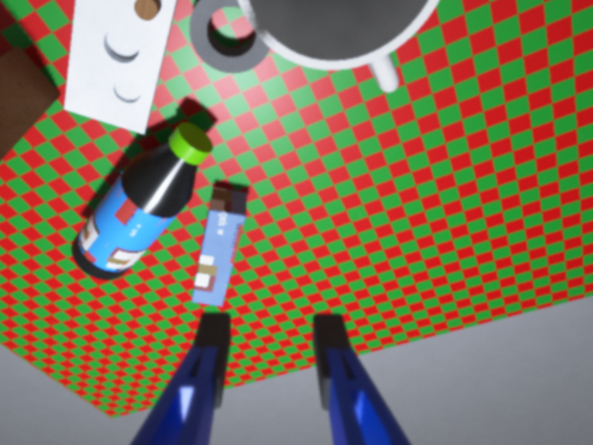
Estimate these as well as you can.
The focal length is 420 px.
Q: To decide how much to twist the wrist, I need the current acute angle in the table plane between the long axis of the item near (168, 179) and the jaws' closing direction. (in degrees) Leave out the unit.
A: 51
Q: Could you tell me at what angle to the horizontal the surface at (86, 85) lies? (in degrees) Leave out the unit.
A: 0
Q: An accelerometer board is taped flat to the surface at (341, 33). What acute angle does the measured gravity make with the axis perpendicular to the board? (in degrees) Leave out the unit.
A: 88
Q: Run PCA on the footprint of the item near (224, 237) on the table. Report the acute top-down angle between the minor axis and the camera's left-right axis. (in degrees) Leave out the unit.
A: 20
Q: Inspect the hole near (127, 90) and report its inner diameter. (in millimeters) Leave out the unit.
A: 20
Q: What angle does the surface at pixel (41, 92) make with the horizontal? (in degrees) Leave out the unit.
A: 90
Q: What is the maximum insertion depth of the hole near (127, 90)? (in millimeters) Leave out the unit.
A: 4
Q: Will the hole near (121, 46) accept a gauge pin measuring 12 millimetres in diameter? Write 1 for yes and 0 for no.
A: 1
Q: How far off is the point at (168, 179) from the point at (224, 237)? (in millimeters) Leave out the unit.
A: 82
